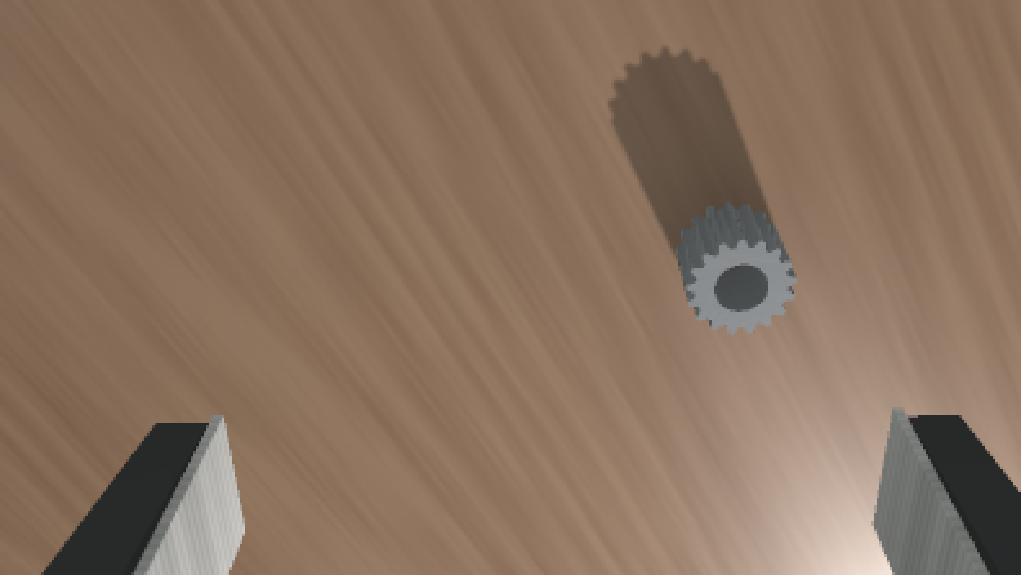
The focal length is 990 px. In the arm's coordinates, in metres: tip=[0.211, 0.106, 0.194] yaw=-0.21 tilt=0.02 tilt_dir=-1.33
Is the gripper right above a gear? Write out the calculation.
Gear: pixel (741, 284)
Going straight down, the gripper lands at: (549, 73)
Error right in the picture ≈ 0.047 m
Error up in the picture ≈ -0.052 m
Picture right, in the arm's axes = (cos(yaw), sin(yaw)) = (cos(-0.21), sin(-0.21)) = (0.978, -0.208)
Picture up, in the arm's axes = (-sin(yaw), cos(yaw)) = (0.208, 0.978)
Move = error right · picture right + error up · picture up = 0.047 · (0.978, -0.208) + (-0.052) · (0.208, 0.978) = (0.035, -0.061) m
Goal = tip + move = (0.211, 0.106) + (0.035, -0.061) = (0.246, 0.045) m
Distance to move = √(0.035² + (-0.061)²) = 0.070 m
Lined up (within 0.02 m)? 0.070 ≥ 0.02, so no
